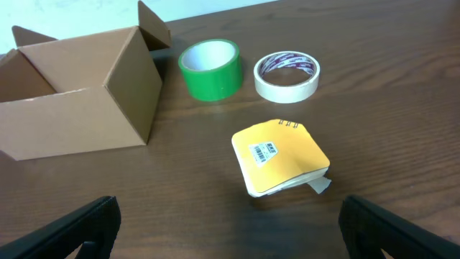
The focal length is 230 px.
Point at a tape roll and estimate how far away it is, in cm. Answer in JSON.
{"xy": [291, 93], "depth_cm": 30.1}
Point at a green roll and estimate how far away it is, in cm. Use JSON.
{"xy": [210, 62], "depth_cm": 36.9}
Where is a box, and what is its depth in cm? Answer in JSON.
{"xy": [80, 82], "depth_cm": 37.5}
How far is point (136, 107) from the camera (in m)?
0.283
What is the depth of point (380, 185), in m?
0.219
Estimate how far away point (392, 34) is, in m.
0.379
